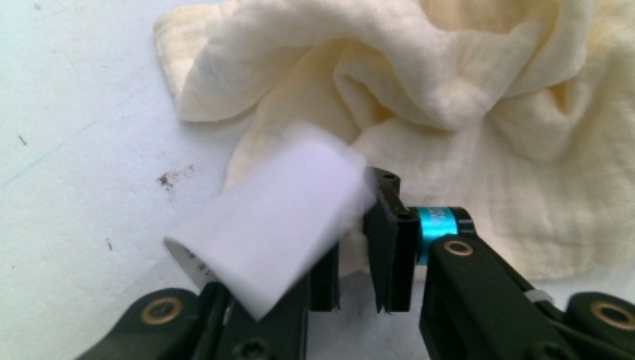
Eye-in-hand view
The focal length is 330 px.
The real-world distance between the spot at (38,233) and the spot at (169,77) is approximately seven centimetres.
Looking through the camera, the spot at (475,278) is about six centimetres away.
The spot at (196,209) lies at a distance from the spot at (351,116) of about six centimetres.
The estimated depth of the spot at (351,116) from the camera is twelve centimetres.
